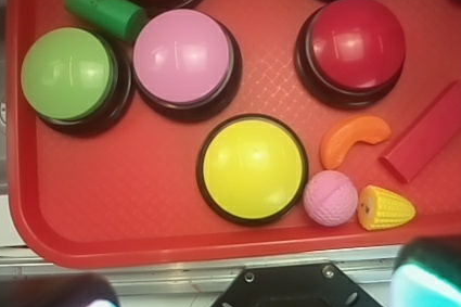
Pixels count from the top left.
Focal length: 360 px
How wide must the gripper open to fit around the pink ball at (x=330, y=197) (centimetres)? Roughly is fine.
about 4 cm
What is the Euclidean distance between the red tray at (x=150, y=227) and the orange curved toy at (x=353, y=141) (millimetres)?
about 175 mm
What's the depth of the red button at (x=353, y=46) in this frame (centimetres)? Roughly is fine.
about 26 cm
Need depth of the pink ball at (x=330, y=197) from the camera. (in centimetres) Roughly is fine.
about 26 cm
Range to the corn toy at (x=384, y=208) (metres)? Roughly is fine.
about 0.26 m
